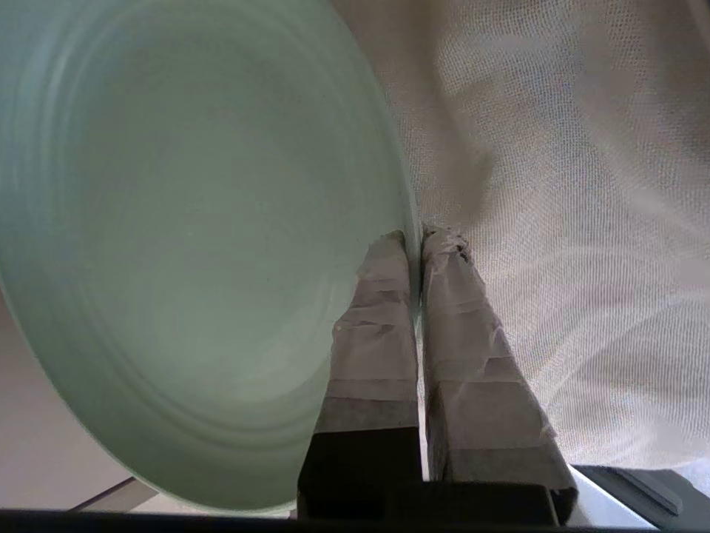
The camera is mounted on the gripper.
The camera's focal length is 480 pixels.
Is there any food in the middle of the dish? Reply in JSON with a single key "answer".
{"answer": "no"}

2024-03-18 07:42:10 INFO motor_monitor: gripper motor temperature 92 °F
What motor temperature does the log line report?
92 °F

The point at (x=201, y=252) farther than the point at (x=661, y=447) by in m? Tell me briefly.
The point at (x=201, y=252) sits 0.045 m further back.

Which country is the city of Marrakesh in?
Marrakesh is in Morocco.

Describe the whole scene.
A gripper with two tape-wrapped fingers is closed around the rim of a pale green plate. The plate is empty and has ridged rings near its edge. To the right lies a wrinkled, light-coloured cloth, with a dark object partly visible at the lower right.

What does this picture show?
A gripper's two taped fingers hold the edge of a light green plate beside a pale cloth.

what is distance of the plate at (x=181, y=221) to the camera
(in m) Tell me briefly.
That's 0.198 m.

